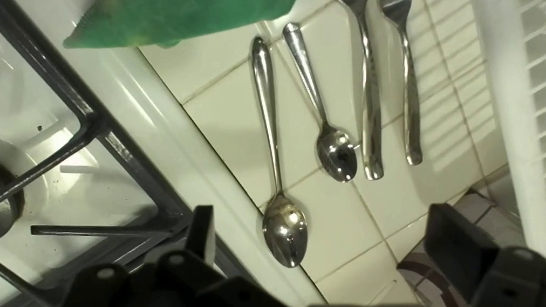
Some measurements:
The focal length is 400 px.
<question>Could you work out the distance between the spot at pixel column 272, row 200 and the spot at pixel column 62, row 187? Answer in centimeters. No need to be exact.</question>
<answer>Straight line: 18 cm.</answer>
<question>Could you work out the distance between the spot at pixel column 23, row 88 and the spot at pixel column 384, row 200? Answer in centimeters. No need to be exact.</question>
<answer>Straight line: 31 cm.</answer>
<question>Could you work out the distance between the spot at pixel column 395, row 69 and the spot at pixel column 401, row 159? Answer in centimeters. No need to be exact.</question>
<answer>Straight line: 8 cm.</answer>
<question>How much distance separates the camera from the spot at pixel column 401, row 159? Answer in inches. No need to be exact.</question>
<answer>Around 14 in.</answer>
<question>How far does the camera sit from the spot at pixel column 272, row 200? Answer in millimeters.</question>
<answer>340 mm from the camera.</answer>
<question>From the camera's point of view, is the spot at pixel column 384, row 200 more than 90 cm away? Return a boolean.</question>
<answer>false</answer>
